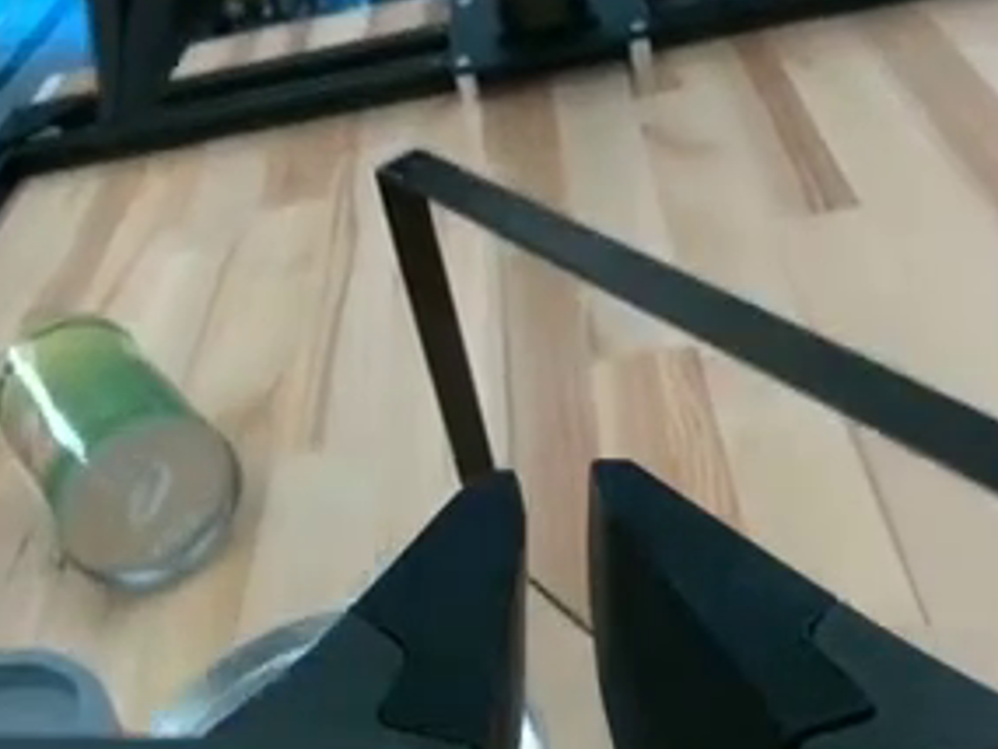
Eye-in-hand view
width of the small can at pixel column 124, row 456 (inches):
2.4
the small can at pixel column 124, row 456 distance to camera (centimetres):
40.8
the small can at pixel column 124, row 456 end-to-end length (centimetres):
11.2
